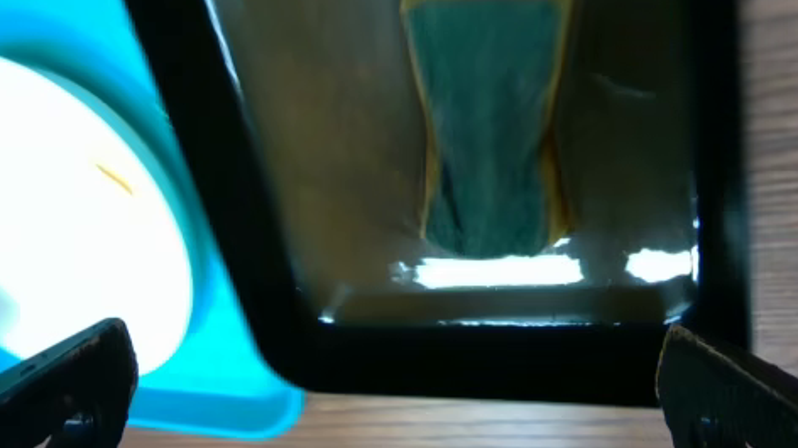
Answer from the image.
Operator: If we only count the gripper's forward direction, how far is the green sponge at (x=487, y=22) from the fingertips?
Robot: 10.0 cm
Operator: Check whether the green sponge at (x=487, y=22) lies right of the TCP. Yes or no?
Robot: yes
